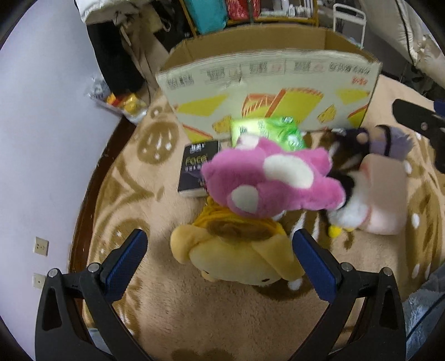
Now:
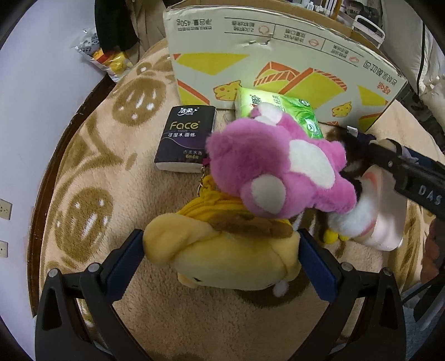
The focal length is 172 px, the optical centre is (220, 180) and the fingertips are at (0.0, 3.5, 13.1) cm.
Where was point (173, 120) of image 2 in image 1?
[187, 156]
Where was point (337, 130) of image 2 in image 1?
[328, 133]
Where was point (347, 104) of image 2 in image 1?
[330, 108]
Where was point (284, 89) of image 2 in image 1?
[268, 112]
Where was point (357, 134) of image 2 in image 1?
[345, 132]
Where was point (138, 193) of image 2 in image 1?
[169, 218]
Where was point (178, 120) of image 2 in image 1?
[190, 155]
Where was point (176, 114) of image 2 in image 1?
[188, 151]
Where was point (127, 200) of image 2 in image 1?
[161, 224]
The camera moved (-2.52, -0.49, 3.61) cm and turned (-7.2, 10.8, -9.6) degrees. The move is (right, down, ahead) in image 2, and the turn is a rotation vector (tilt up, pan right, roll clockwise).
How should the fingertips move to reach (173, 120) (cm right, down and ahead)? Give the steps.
Same point in image 1: (187, 156)
Lens distortion: too large to triangulate
Depth by eye ≈ 14.7 cm
Right of the camera ≈ -4.3 cm
Down from the camera ≈ -5.5 cm
From the fingertips = (right, down, depth) − fingertips = (-4.3, -5.5, 14.7) − (0.0, 3.5, 13.1) = (-4.3, -9.0, 1.6) cm
Would the fingertips close on that exact spot? no
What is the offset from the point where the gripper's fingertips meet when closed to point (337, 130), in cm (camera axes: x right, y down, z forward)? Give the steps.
Same point in image 1: (328, 133)
Lens distortion: too large to triangulate
Depth by eye ≈ 17.2 cm
Right of the camera ≈ 14.8 cm
Down from the camera ≈ -6.4 cm
From the fingertips = (right, down, depth) − fingertips = (14.8, -6.4, 17.2) − (0.0, 3.5, 13.1) = (14.8, -9.9, 4.1) cm
Would the fingertips close on that exact spot? no
